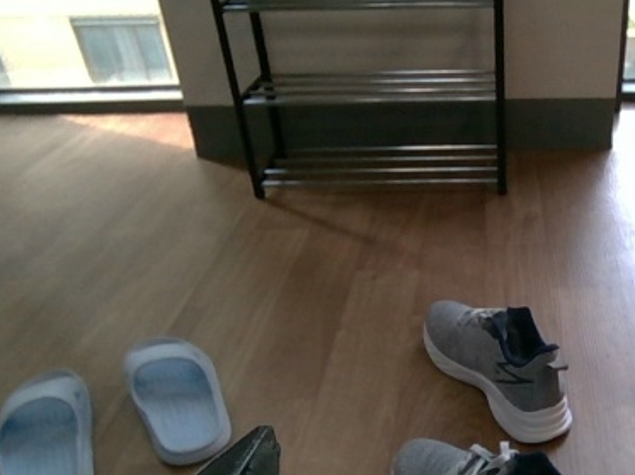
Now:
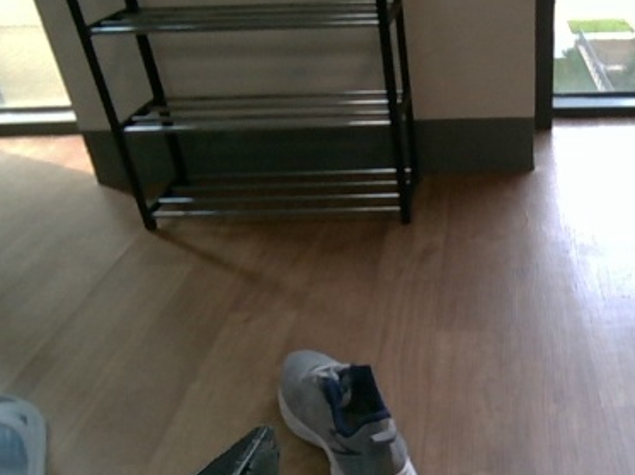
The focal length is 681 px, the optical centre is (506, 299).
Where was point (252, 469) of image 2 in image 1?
on the gripper
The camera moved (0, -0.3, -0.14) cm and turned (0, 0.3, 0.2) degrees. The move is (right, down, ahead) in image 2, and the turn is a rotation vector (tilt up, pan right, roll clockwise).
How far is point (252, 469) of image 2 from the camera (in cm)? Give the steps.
Match in image 1: it moves with the camera, so can't triangulate
Estimated depth ~ 8.8 cm
